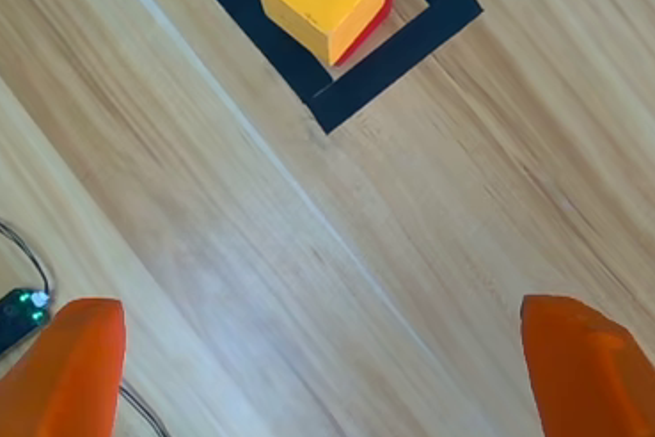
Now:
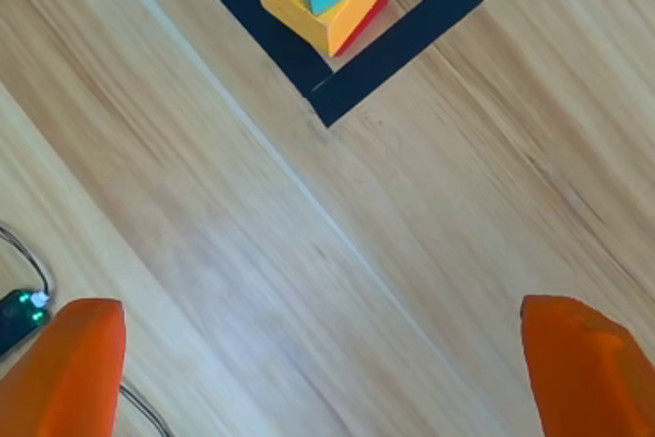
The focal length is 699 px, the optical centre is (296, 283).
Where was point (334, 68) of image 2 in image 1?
[334, 76]
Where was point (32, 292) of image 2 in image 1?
[33, 291]
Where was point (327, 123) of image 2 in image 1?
[326, 130]
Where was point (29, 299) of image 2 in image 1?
[29, 298]
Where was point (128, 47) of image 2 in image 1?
[132, 51]
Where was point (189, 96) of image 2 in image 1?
[191, 101]
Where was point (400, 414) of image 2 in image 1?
[394, 417]
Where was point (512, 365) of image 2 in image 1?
[504, 369]
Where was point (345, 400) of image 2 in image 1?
[340, 402]
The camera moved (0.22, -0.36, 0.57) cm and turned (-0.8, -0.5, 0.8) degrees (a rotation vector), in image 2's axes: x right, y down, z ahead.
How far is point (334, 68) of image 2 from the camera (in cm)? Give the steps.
In image 1: (334, 76)
Lens distortion: small
Corrected for the turn = (334, 76) rotated by (0.8, 0.5, -0.8) degrees = (337, 65)
Parallax in x = 337 - 334 = 3 px, too small to triangulate
Estimated depth ≈ 35.7 cm
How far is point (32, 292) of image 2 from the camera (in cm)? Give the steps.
In image 1: (33, 291)
Lens distortion: small
Corrected for the turn = (33, 291) rotated by (0.8, 0.5, -0.8) degrees = (40, 285)
Parallax in x = 40 - 32 = 8 px, too small to triangulate
Estimated depth ≈ 36.9 cm
